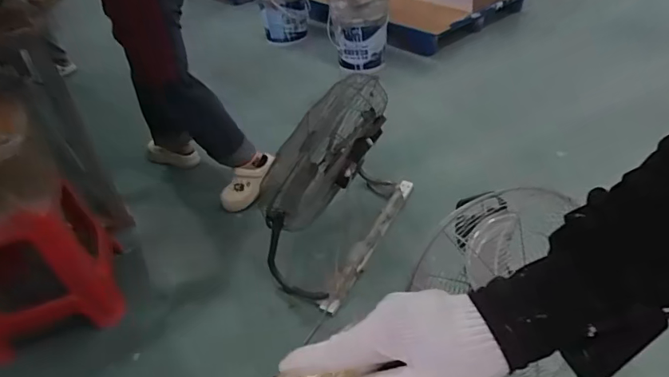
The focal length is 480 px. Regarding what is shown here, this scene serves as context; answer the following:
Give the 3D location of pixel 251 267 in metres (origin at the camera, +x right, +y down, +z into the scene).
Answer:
(-0.259, 0.244, 1.498)

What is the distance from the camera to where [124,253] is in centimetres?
166.9

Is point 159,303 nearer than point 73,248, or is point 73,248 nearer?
point 73,248

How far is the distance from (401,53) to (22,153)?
6.461 feet

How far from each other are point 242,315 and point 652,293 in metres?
1.204

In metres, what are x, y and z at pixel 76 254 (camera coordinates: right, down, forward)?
(-0.720, 0.184, 1.345)

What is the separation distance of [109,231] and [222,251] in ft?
1.351

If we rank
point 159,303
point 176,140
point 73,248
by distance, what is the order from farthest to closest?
point 176,140 > point 159,303 > point 73,248

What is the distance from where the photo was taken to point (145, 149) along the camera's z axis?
2.172 m

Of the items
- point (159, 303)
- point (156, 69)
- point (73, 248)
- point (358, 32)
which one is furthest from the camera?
point (358, 32)

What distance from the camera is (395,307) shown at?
329 millimetres

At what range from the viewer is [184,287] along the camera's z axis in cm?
149.5

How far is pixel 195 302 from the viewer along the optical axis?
56.79 inches

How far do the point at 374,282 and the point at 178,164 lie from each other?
3.342ft

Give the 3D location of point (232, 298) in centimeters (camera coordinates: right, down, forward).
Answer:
(-30.0, 32.3, 142.1)

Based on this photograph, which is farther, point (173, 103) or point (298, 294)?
point (173, 103)

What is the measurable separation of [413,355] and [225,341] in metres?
1.103

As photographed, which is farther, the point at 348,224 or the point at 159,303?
the point at 348,224

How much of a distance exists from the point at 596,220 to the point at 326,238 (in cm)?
127.2

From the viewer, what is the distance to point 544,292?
32.2 cm

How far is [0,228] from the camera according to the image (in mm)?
1217

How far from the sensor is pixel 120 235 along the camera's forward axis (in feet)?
5.524

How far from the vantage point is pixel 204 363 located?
125.6cm
